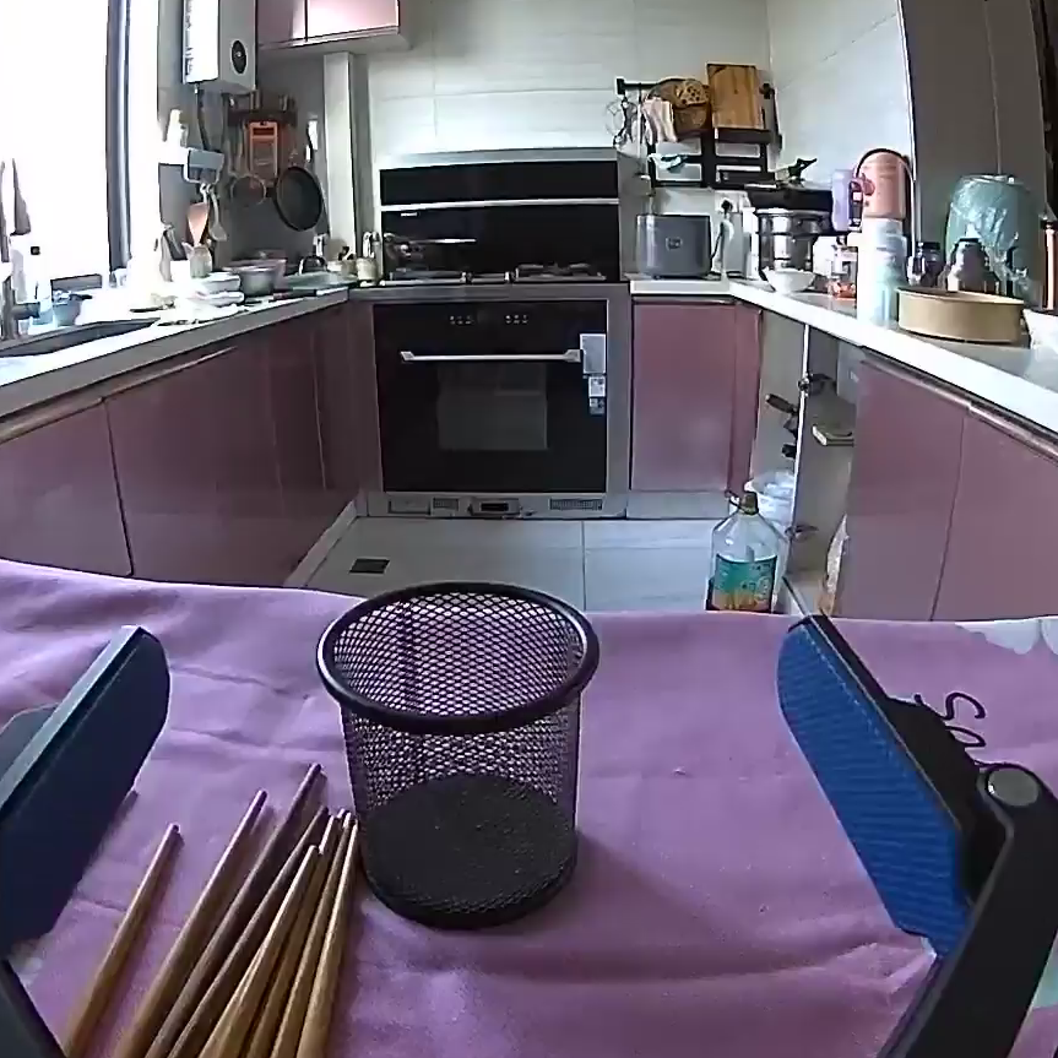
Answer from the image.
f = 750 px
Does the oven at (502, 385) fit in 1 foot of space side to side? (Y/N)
N.
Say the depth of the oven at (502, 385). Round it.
Approx. 8 feet.
